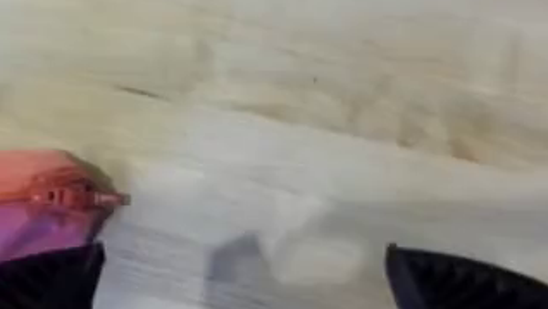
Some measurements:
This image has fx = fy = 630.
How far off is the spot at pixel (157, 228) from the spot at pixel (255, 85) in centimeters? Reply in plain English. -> The distance separating the spot at pixel (255, 85) and the spot at pixel (157, 228) is roughly 12.0 cm.
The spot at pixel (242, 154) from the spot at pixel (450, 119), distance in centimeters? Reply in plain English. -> A straight line from the spot at pixel (242, 154) to the spot at pixel (450, 119) would be 14.2 cm long.
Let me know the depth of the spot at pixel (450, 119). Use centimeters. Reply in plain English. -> Measured from the camera, the spot at pixel (450, 119) is 43.3 cm away.
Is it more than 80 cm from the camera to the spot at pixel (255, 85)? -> no
